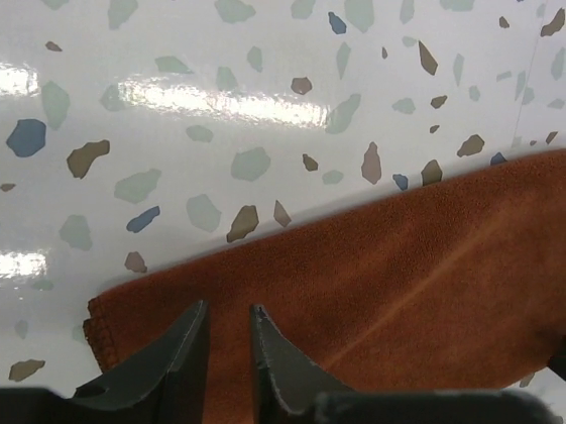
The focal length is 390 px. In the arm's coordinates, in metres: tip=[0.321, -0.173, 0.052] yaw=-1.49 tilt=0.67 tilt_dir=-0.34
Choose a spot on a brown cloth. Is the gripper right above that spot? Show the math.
Brown cloth: pixel (430, 287)
Spot straight below the gripper: (206, 280)
Gap right in the image ≈ 0.126 m
Gap up in the image ≈ -0.014 m
Image right, in the arm's axes = (cos(yaw), sin(yaw)) = (cos(-1.49), sin(-1.49)) = (0.081, -0.997)
Image up, in the arm's axes = (-sin(yaw), cos(yaw)) = (0.997, 0.081)
Move = gap right * image right + gap up * image up = 0.126 * (0.081, -0.997) + (-0.014) * (0.997, 0.081) = (-0.004, -0.127) m
Target = tip + move = (0.321, -0.173) + (-0.004, -0.127) = (0.317, -0.300) m
Distance to move = sqrt((-0.004)^2 + (-0.127)^2) = 0.127 m
Lined up (within 0.02 m)? 0.127 >= 0.02, so no
